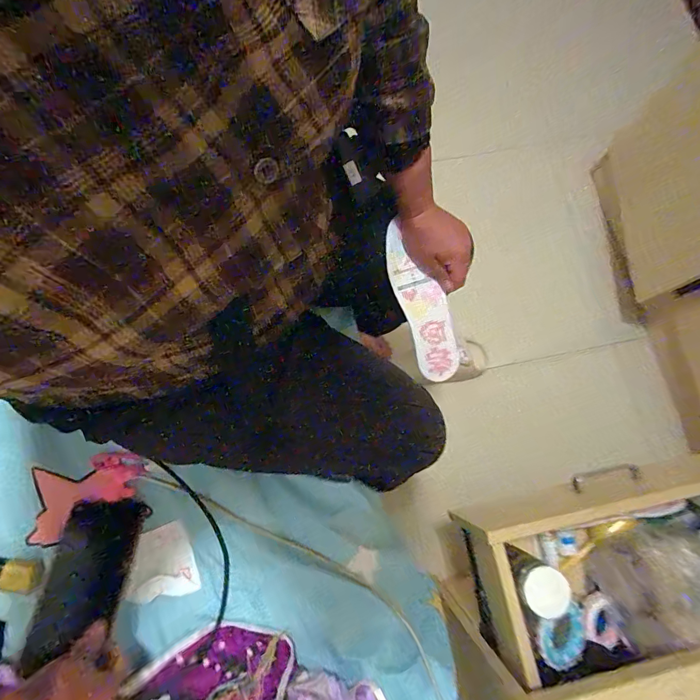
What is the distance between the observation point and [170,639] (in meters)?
0.44

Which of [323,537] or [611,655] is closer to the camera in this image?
[323,537]

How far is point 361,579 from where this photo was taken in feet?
1.49

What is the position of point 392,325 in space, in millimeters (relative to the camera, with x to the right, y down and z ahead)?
(52, -30, 499)

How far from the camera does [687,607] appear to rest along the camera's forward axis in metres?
0.53

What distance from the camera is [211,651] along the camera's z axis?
0.43 m

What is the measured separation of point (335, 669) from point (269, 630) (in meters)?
0.08

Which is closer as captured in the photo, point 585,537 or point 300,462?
point 300,462

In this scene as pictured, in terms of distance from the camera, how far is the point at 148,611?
17.55 inches

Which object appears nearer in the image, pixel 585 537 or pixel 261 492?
pixel 261 492

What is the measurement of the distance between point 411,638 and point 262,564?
0.19 meters

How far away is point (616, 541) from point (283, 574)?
475 mm

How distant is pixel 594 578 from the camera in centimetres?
59.7

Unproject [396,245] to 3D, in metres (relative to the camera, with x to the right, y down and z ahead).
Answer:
(0.056, -0.124, 0.487)

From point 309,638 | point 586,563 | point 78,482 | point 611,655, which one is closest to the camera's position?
point 309,638

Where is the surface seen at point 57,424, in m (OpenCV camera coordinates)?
(-0.273, 0.070, 0.381)

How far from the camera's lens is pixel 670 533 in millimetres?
563

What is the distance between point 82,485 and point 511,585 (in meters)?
0.53

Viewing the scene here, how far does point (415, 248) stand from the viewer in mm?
488

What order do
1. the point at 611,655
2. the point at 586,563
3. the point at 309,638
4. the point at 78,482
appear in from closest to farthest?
the point at 309,638
the point at 78,482
the point at 611,655
the point at 586,563

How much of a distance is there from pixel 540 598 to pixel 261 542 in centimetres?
34.4

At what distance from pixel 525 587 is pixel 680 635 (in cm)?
21.3

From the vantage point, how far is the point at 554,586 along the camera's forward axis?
1.628 ft
